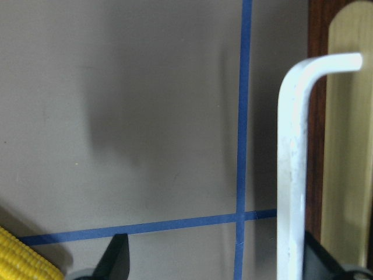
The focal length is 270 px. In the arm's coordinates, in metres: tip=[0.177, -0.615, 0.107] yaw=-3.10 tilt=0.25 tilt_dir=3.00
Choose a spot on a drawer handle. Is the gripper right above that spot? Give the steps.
Drawer handle: pixel (289, 175)
Going straight down, the gripper lands at: (173, 181)
Error right in the picture ~ 0.036 m
Error up in the picture ~ 0.043 m
Picture right, in the arm's axes = (cos(yaw), sin(yaw)) = (cos(-3.10), sin(-3.10)) = (-0.999, -0.042)
Picture up, in the arm's axes = (-sin(yaw), cos(yaw)) = (0.042, -0.999)
Move = error right * picture right + error up * picture up = 0.036 * (-0.999, -0.042) + 0.043 * (0.042, -0.999) = (-0.034, -0.044) m
Target = tip + move = (0.177, -0.615) + (-0.034, -0.044) = (0.143, -0.659) m
Distance to move = sqrt((-0.034)**2 + (-0.044)**2) = 0.056 m
Lined up (within 0.02 m)? 0.056 >= 0.02, so no
